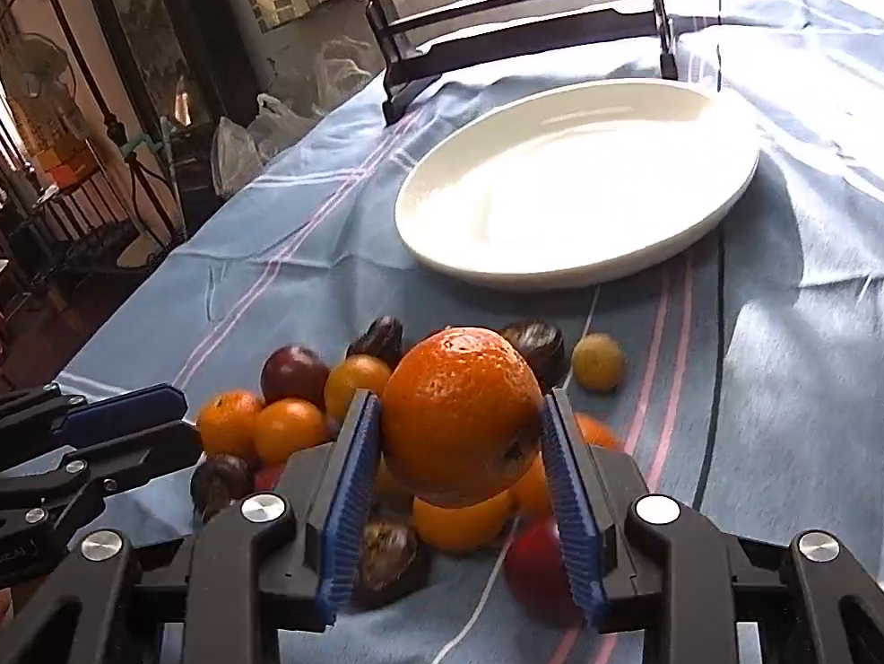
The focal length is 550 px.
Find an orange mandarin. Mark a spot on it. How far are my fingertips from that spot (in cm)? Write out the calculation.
Where the fingertips would meet: pixel (467, 418), depth ≈ 12.9 cm
Orange mandarin: pixel (462, 415), depth ≈ 11.5 cm
Ahead = object depth − fingertip depth = 11.5 − 12.9 = -1.4 cm
Right of the fingertips ≈ -0.1 cm
Down from the fingertips ≈ -0.5 cm
Straight-line distance = √(ahead² + right² + down²) = √((-1.4)² + (-0.1)² + (-0.5)²) = 1.5 cm
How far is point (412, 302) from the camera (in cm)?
35.2
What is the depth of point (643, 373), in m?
0.248
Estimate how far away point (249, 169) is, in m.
1.378
